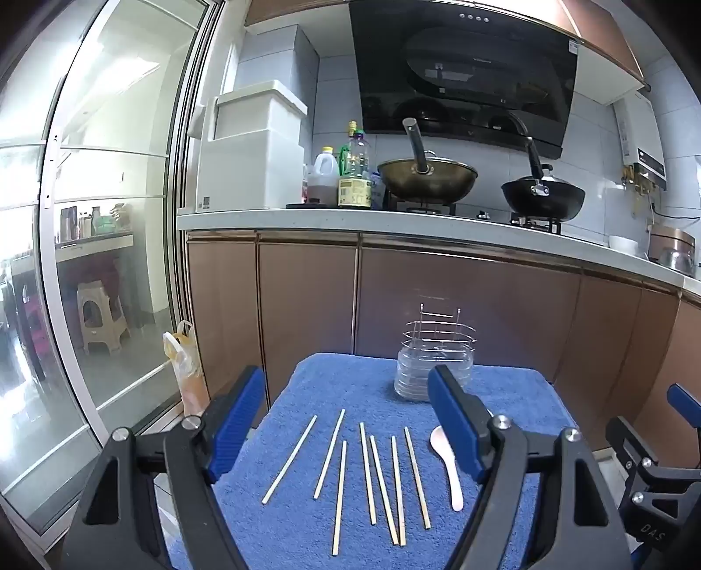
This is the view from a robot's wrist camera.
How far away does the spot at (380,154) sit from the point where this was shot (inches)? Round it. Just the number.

41

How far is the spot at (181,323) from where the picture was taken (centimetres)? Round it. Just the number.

87

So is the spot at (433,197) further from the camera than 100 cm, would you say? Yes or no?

no

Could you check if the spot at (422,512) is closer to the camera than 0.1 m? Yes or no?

no

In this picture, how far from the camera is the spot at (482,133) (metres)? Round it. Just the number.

0.85

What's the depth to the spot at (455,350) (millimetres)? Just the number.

449

